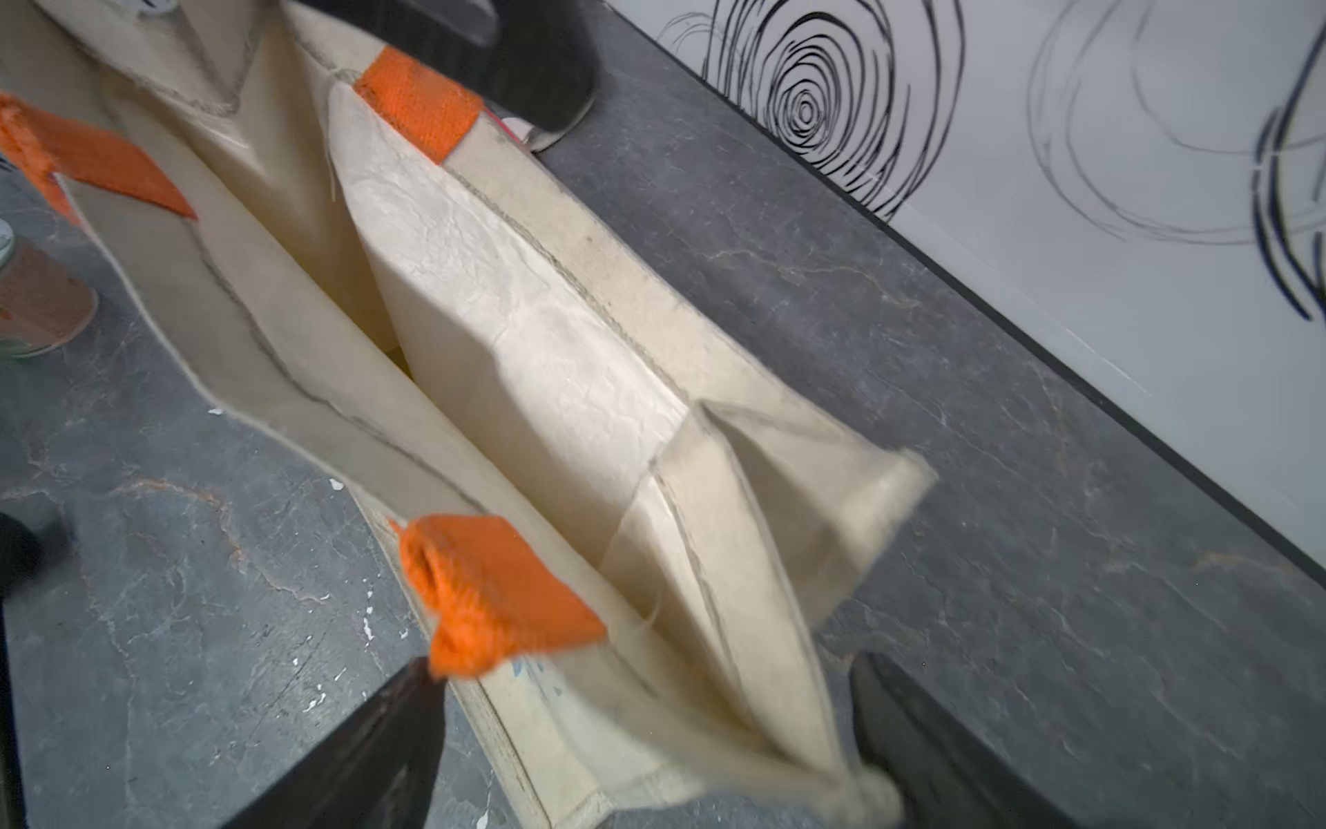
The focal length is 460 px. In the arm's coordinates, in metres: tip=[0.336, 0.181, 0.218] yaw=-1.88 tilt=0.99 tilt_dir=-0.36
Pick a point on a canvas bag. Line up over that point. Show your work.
Canvas bag: at (688, 493)
Going straight down, the gripper lands at: (623, 691)
Offset right in the picture ≈ 0.009 m
Offset up in the picture ≈ 0.038 m
Picture right, in the arm's axes = (cos(yaw), sin(yaw)) = (cos(-1.88), sin(-1.88)) = (-0.304, -0.953)
Picture up, in the arm's axes = (-sin(yaw), cos(yaw)) = (0.953, -0.304)
Move = offset right × picture right + offset up × picture up = 0.009 × (-0.304, -0.953) + 0.038 × (0.953, -0.304) = (0.033, -0.020) m
New position = tip + move = (0.336, 0.181) + (0.033, -0.020) = (0.369, 0.161) m
Length of the move = √(0.033² + (-0.020)²) = 0.039 m
Lined up before moving (within 0.02 m)? 0.039 ≥ 0.02, so no
